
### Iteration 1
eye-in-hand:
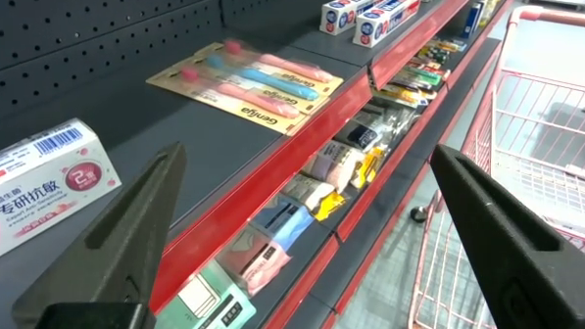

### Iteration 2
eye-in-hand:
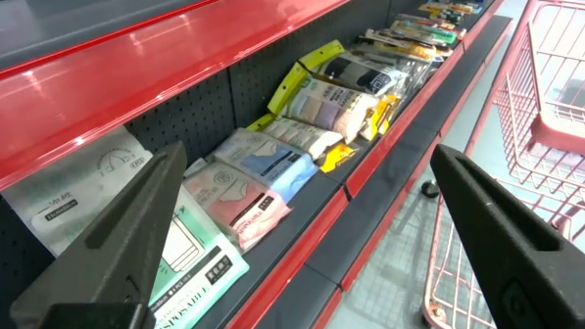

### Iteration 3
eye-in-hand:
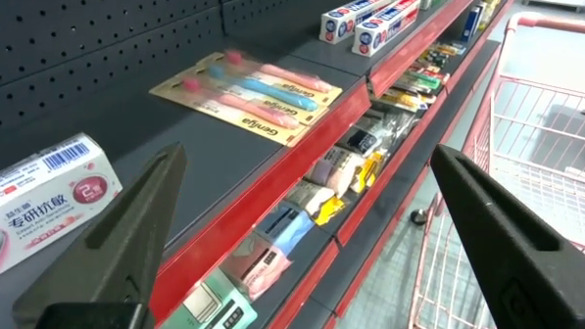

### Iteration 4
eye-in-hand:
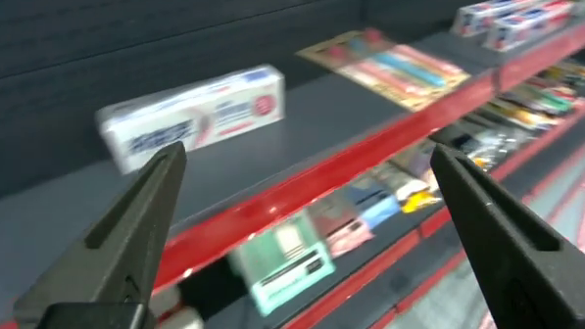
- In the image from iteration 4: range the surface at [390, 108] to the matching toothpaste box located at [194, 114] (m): 0.25
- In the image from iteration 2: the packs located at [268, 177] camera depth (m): 0.60
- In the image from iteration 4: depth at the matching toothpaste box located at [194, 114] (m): 0.34
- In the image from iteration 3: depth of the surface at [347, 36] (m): 0.59
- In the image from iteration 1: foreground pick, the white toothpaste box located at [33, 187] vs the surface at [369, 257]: white toothpaste box located at [33, 187]
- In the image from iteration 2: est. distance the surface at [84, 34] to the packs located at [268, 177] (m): 0.46
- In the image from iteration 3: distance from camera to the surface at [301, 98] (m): 0.42
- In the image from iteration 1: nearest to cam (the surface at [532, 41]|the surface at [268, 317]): surface at [268, 317]
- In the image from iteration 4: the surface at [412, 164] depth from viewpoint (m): 0.89
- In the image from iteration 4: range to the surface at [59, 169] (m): 0.36
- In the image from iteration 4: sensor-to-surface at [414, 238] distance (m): 0.80
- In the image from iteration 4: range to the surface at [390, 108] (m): 0.42
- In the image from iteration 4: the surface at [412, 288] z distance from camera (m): 1.09
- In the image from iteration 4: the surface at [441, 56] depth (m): 0.55
